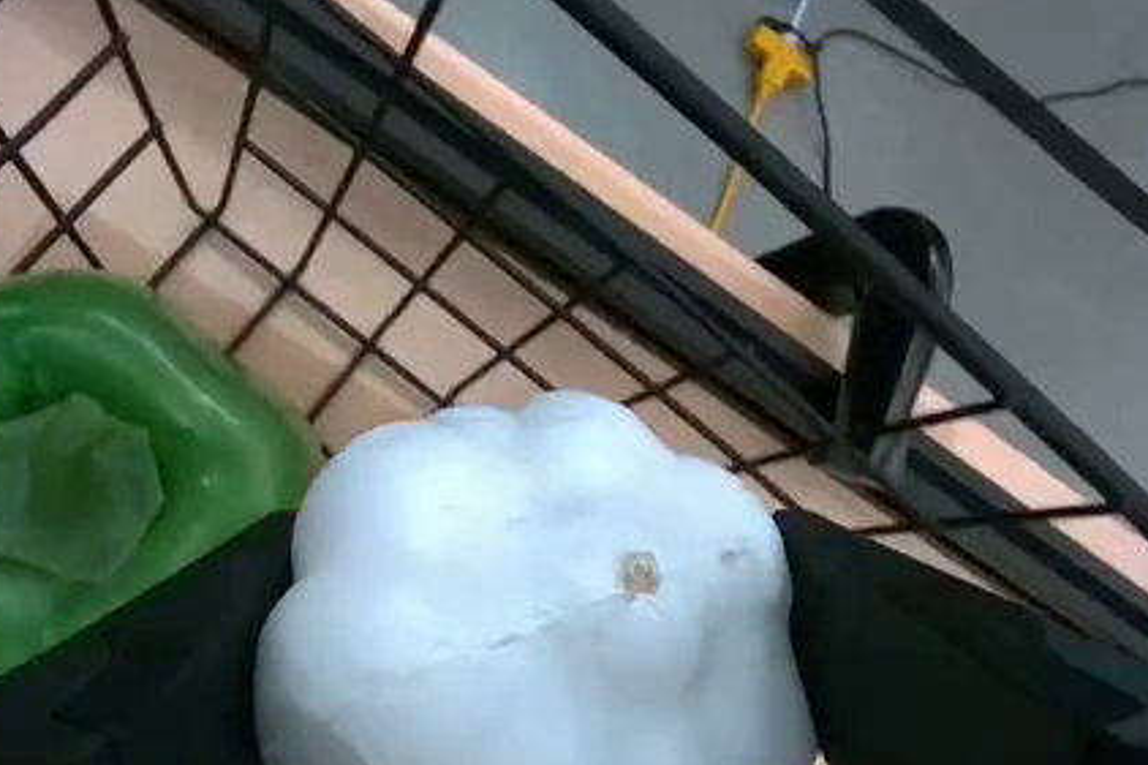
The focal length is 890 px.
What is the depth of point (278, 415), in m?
0.15
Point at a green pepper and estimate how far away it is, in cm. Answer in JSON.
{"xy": [47, 480], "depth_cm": 13.5}
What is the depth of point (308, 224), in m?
0.23
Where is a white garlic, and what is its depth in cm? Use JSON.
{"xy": [537, 635], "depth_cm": 7.8}
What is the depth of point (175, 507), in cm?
13.9
